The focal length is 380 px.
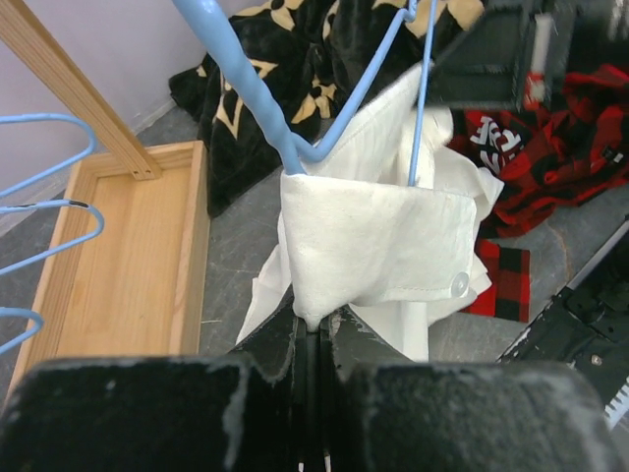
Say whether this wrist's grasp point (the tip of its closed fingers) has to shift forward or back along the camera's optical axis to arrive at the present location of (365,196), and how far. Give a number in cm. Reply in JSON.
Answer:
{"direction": "back", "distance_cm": 4.3}

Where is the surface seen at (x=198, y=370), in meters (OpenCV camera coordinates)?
(-0.011, 0.012, 0.034)

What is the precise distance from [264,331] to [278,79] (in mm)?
597

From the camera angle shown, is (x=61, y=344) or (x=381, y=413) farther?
(x=61, y=344)

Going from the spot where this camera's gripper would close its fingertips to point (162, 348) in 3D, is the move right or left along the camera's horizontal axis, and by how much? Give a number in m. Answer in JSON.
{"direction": "left", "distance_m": 0.221}

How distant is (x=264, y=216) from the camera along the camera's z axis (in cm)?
60.9

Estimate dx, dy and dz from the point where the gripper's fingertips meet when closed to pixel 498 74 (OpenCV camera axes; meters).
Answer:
(0.117, -0.123, 0.096)

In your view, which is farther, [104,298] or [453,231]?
[104,298]

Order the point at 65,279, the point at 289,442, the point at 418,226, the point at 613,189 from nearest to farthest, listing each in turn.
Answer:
the point at 289,442 < the point at 418,226 < the point at 613,189 < the point at 65,279

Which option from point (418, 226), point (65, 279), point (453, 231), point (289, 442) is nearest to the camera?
point (289, 442)

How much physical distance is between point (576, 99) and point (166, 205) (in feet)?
2.050

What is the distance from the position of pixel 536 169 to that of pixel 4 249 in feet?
2.823

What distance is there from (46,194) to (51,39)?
364 mm

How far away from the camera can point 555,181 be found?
492 mm

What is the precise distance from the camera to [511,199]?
1.671 feet

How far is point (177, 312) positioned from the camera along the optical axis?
50.9 cm

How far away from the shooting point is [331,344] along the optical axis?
84 millimetres

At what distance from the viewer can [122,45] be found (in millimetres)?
619

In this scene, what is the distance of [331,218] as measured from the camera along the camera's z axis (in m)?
0.104

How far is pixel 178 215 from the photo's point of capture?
62.9 centimetres

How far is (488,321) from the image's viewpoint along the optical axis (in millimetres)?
492

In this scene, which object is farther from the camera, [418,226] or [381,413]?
[418,226]

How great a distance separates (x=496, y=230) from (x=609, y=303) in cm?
15.5

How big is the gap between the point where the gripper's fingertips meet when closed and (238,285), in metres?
0.438

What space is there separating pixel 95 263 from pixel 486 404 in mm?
697

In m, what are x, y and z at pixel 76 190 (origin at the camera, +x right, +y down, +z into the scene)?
(-0.410, -0.076, 0.637)

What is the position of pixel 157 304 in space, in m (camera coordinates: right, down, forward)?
(-0.243, 0.103, 0.569)
